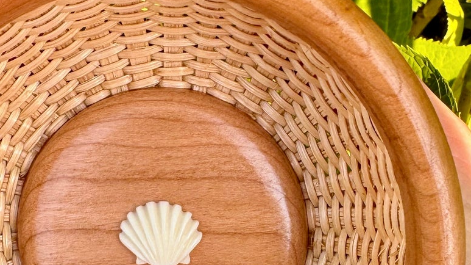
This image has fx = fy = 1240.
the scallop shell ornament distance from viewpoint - 36.6 centimeters
